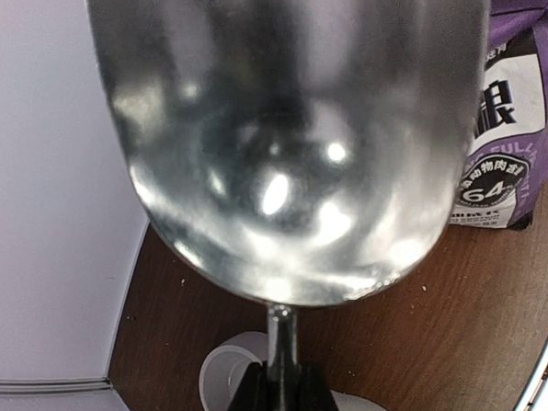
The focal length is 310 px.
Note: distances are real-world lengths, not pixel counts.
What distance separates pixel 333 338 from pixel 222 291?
0.198 metres

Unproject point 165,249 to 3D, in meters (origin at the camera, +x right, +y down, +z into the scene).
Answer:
(-0.213, 0.086, 0.581)

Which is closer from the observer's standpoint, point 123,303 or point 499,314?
point 499,314

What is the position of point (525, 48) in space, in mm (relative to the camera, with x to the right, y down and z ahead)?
(107, -69, 90)

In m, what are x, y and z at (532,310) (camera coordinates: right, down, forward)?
(0.266, 0.105, 0.228)

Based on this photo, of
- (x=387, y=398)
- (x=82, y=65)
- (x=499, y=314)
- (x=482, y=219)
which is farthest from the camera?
(x=82, y=65)

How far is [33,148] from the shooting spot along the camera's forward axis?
448 millimetres

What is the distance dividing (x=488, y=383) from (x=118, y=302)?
2.390ft

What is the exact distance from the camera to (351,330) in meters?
0.340

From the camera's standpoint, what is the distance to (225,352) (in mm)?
376

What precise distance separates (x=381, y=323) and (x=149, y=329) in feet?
1.497

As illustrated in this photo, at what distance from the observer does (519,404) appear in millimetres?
204

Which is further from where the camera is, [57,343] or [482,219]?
[57,343]

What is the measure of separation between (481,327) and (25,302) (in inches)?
30.39

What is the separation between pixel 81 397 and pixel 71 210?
0.462 meters

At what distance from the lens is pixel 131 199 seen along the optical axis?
62.5 centimetres

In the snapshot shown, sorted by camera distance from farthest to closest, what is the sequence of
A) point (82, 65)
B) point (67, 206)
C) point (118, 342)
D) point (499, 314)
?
point (118, 342) > point (67, 206) > point (82, 65) > point (499, 314)

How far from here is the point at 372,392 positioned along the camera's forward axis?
0.988ft

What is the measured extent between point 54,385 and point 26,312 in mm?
214

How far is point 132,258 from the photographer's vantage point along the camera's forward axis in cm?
65.2

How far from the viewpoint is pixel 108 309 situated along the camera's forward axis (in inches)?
24.87

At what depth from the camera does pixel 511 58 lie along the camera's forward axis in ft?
0.318

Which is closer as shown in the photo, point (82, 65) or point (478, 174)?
point (478, 174)
